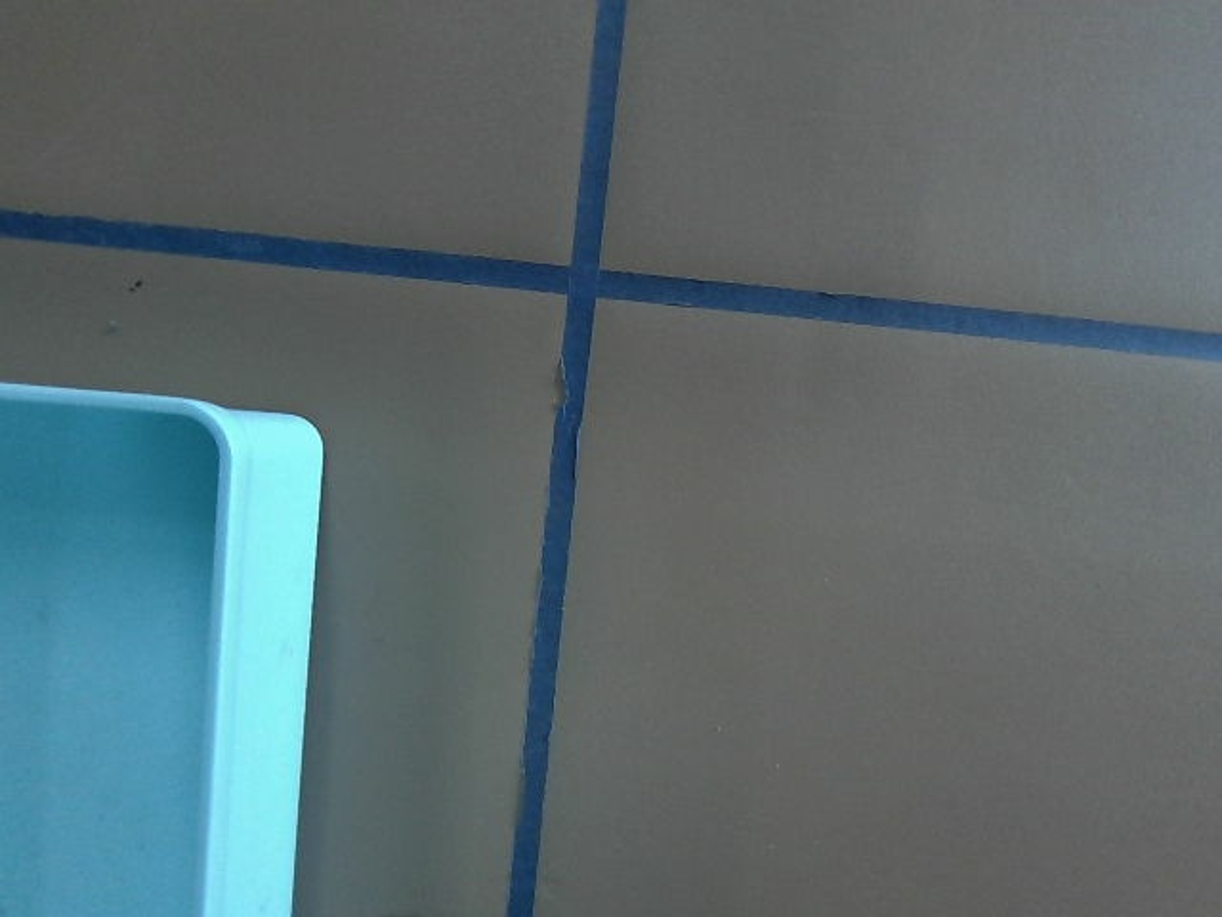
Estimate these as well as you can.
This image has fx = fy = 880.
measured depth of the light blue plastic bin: 32 cm
